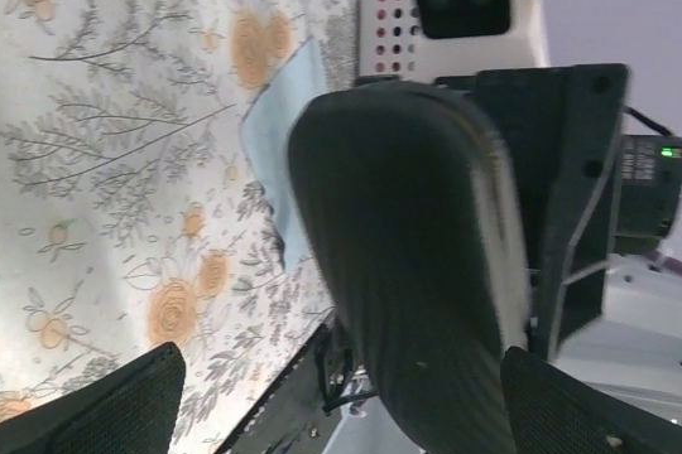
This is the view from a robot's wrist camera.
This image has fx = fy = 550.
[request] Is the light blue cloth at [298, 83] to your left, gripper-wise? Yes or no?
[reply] Yes.
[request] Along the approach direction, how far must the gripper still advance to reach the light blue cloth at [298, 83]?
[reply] Approx. 293 mm.
